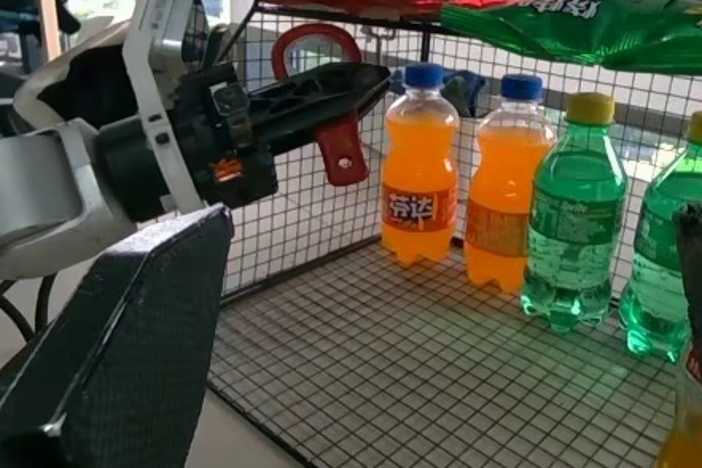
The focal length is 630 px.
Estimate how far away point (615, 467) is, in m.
0.314
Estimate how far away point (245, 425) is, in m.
0.330
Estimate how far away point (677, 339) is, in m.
0.380
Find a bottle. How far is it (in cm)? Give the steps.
Location: (516, 136)
Endpoints: (482, 283), (530, 77)
Span in pixels = sqrt((530 - 482)**2 + (283 - 77)**2) = 212 px
Real span ~ 15.5 cm
Depth = focal length * real span / span in pixels = 630 * 15.5 / 212 = 46.1 cm
